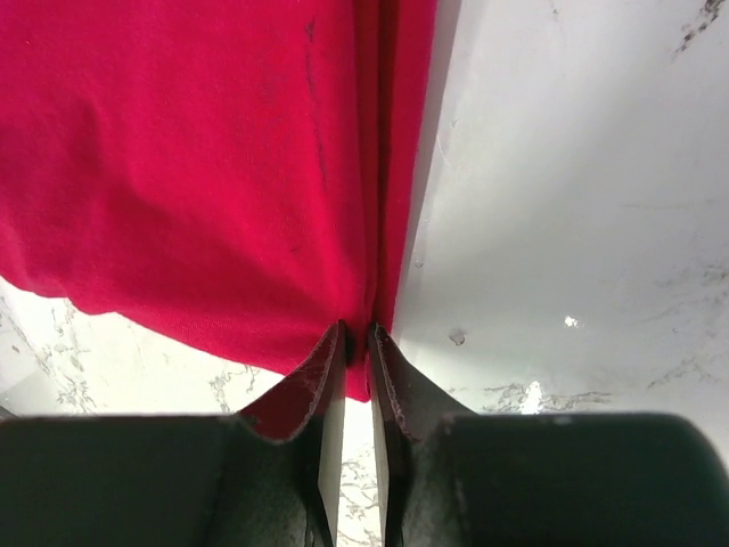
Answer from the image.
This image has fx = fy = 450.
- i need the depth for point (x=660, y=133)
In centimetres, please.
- 9.3 cm
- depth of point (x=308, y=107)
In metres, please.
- 0.118 m
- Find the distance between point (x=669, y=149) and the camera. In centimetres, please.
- 9.3 cm
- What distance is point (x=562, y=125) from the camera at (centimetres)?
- 10.0 cm
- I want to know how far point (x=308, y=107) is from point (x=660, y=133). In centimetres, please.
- 8.2 cm
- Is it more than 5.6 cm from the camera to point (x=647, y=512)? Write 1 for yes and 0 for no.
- 0
